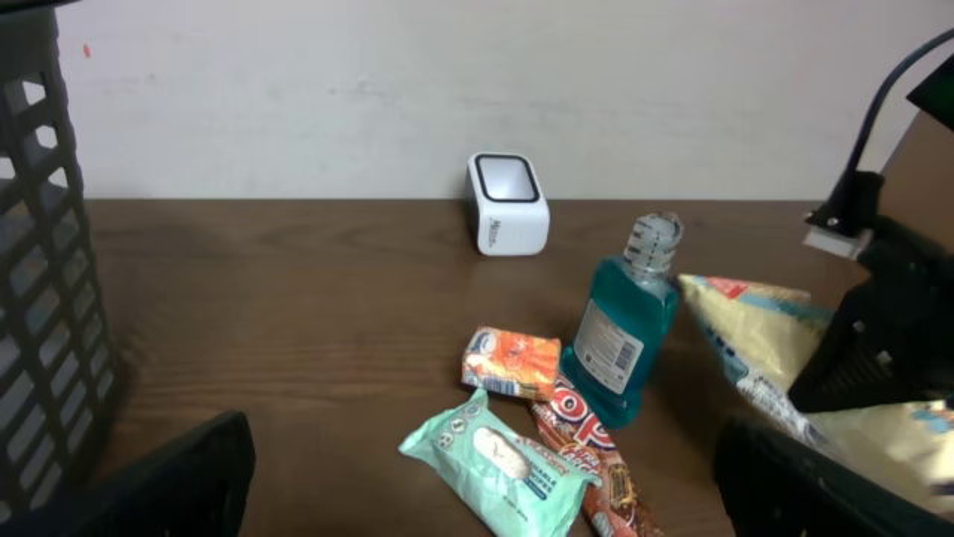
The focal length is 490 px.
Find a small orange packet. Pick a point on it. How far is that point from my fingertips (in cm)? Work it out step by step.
Where the fingertips would meet: at (475, 440), depth ≈ 9.5 cm
Small orange packet: at (512, 360), depth ≈ 37.8 cm
Forward = object depth - fingertip depth = 37.8 - 9.5 = 28.3 cm
Right of the fingertips ≈ 2.6 cm
Down from the fingertips ≈ 3.7 cm
Distance = √(forward² + right² + down²) = √(28.3² + 2.6² + 3.7²) = 28.7 cm
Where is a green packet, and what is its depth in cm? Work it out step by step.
Position in the image: (522, 487)
Edge pixels: (470, 506), (522, 437)
Size in pixels = √((522 - 470)² + (506 - 437)²) = 86 px
Physical size ≈ 5.6 cm
Distance from the camera = focal length × physical size / size in pixels = 490 × 5.6 / 86 = 31.9 cm
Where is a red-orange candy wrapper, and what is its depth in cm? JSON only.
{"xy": [571, 430], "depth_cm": 36.9}
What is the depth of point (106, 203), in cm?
56.4
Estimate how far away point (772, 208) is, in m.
0.846
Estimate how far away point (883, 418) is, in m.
0.262
